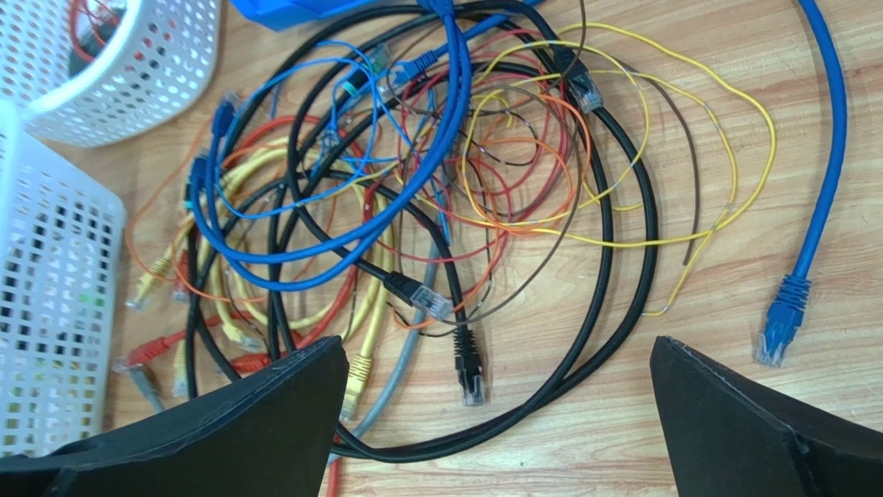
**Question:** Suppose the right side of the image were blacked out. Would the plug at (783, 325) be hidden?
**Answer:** yes

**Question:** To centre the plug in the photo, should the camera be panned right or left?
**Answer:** right

